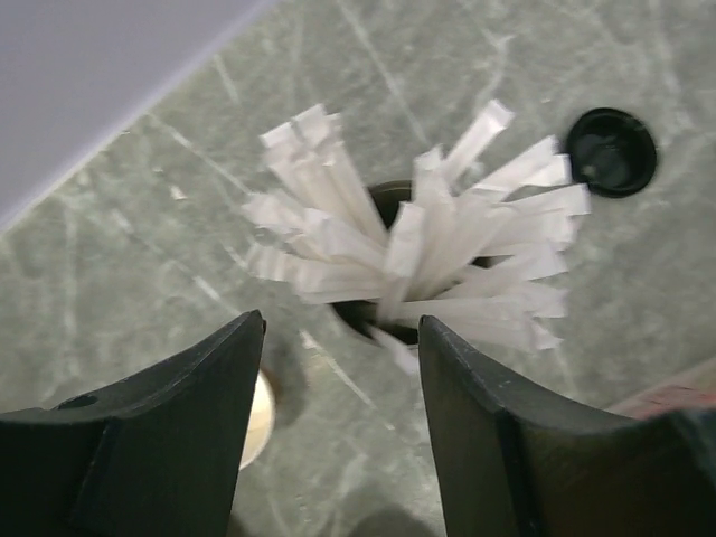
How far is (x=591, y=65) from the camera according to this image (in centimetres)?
44.5

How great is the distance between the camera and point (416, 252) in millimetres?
201

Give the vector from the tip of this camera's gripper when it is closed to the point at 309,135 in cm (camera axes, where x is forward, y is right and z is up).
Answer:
(5.6, -1.6, 8.1)

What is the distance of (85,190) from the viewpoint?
433 millimetres

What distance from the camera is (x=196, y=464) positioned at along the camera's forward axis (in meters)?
0.091

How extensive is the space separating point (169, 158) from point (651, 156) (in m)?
0.468

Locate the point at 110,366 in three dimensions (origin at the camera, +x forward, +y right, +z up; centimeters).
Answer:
(40.7, -23.1, -8.9)

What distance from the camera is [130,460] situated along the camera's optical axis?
2.52 inches

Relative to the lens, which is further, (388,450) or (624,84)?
(624,84)

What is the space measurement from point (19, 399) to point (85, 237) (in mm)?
162

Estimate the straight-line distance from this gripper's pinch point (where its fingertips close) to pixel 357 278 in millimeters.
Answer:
76

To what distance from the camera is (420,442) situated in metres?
0.392

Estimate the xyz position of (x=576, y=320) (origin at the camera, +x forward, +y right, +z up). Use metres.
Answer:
(0.406, 0.205, -0.046)

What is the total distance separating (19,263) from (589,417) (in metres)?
0.512

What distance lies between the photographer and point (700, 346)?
0.400 metres

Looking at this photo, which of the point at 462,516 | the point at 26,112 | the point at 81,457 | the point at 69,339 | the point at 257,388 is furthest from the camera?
the point at 69,339

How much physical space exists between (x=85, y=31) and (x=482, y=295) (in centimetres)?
36.9

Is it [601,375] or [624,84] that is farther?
[624,84]

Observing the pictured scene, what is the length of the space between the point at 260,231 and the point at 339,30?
22.8 cm

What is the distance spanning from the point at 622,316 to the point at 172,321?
42.3 cm

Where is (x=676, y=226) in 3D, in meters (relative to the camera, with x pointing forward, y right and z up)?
(0.418, 0.309, 0.043)

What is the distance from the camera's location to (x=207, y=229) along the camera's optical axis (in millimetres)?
425

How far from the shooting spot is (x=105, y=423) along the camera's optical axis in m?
0.058

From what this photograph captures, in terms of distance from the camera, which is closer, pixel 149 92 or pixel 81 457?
pixel 81 457

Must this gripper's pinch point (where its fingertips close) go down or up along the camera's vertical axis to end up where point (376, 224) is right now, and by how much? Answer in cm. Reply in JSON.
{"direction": "up", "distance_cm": 4.3}

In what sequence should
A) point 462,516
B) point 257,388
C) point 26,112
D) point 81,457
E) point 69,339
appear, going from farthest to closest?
point 69,339
point 26,112
point 257,388
point 462,516
point 81,457

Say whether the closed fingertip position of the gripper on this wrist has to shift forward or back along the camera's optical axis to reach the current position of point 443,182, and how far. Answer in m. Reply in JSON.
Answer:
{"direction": "forward", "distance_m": 0.052}
